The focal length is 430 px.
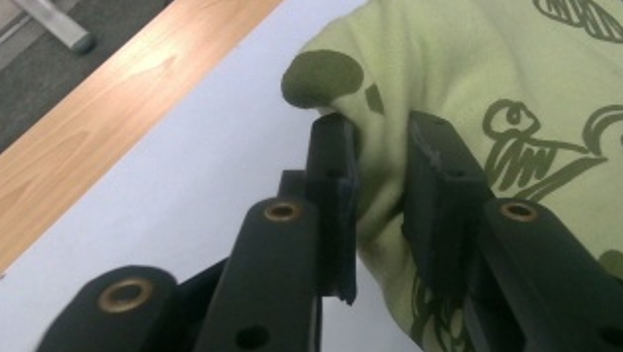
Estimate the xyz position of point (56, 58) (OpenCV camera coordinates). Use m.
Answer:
(-0.755, -0.349, 1.352)

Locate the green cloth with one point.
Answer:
(562, 101)

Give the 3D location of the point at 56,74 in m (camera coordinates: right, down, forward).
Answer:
(-0.739, -0.295, 1.322)

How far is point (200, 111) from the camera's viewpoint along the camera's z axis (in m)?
0.285

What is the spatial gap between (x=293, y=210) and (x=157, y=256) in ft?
0.618

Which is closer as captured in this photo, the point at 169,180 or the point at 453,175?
the point at 453,175

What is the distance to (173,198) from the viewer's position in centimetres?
26.1

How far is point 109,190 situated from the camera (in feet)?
0.894

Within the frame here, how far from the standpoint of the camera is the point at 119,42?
1.327 metres

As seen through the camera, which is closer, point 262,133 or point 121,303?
point 121,303

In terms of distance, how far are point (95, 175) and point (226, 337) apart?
28.7 cm

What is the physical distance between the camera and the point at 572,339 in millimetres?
49

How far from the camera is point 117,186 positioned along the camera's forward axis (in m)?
0.273

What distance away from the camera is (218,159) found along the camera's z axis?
266 millimetres

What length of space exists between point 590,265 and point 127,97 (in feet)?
1.085

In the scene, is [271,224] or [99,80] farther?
[99,80]

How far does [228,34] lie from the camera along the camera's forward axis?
1.119ft

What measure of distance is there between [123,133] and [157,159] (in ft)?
0.195
